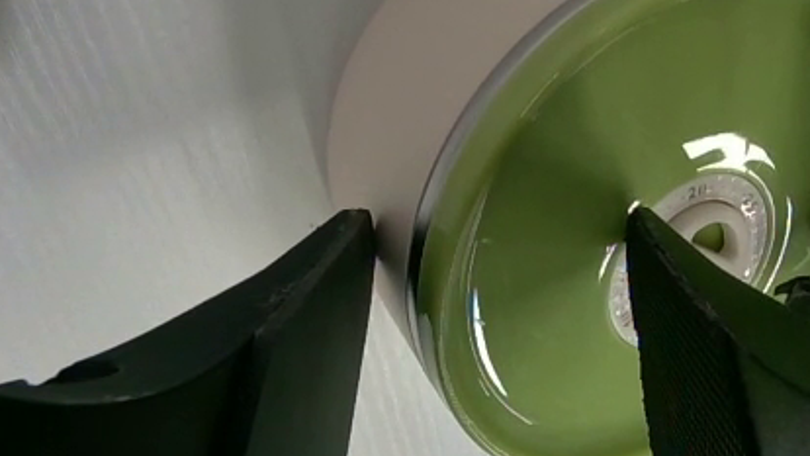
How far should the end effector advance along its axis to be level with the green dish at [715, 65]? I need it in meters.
0.019 metres
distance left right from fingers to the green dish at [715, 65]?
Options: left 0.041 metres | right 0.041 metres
right 0.041 metres
